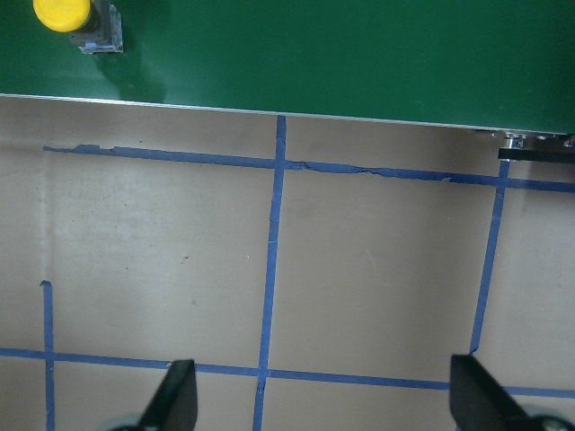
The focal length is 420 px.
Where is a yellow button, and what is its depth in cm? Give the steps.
Pixel: (60, 15)
Opposite edges: (38, 16), (88, 16)
Apparent span = 88 - 38 = 50 px
Real span ≈ 3.5 cm
Distance from the camera = focal length * real span / apparent span = 420 * 3.5 / 50 = 29.4 cm
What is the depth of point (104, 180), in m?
0.446
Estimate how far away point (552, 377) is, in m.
0.482
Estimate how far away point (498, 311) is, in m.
0.469
